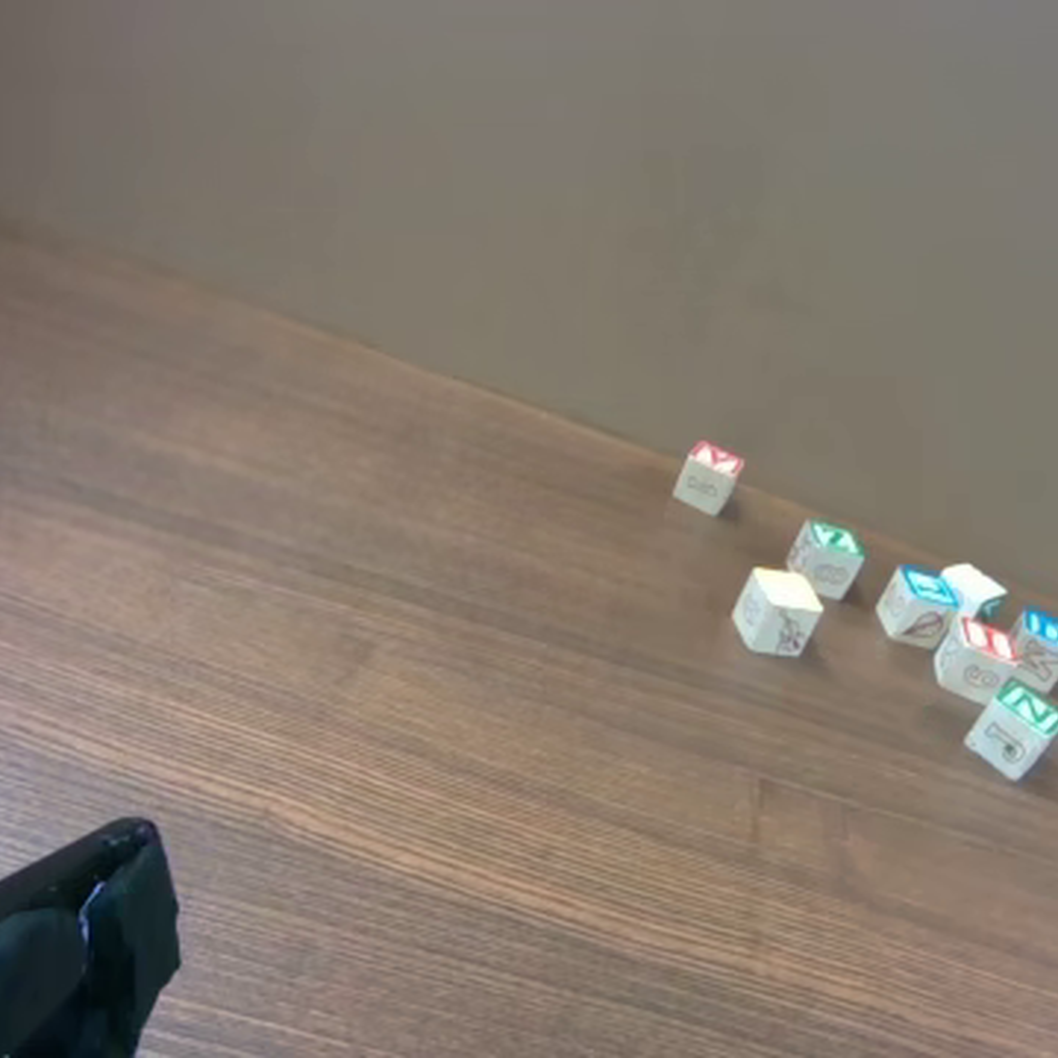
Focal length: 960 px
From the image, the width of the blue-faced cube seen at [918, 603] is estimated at 1.5 inches.
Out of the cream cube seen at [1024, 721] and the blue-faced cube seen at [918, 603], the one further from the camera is the blue-faced cube.
